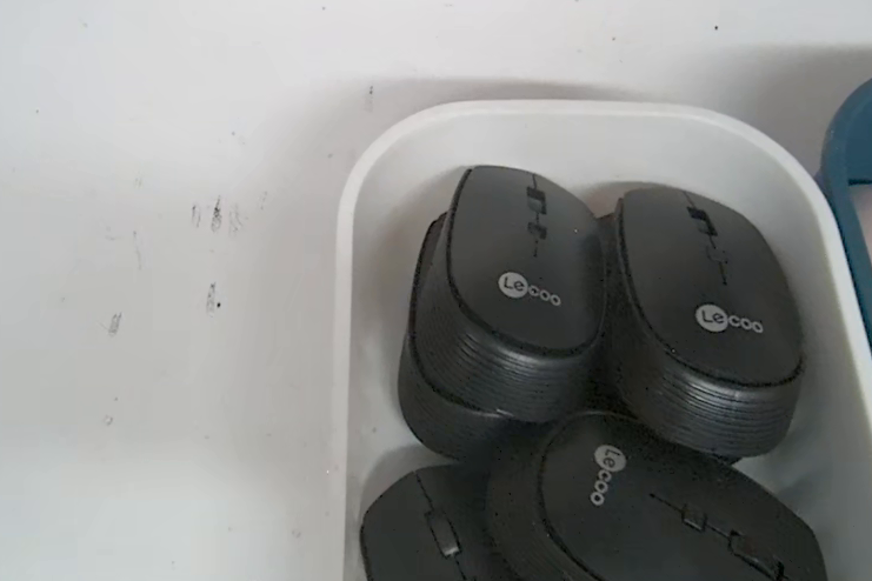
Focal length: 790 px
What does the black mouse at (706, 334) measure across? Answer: 5.8 cm
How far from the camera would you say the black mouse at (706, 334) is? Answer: 24.0 cm
